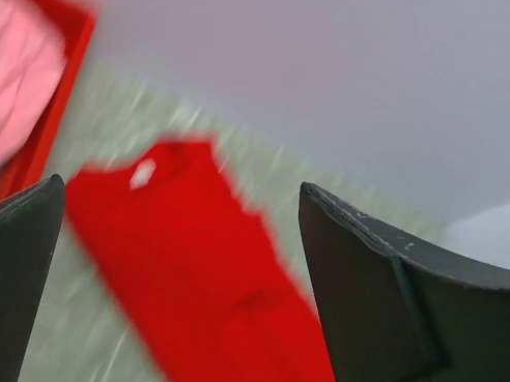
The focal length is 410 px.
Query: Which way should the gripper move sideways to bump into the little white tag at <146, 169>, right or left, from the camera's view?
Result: Left
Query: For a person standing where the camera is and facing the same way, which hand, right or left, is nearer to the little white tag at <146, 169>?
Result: Left
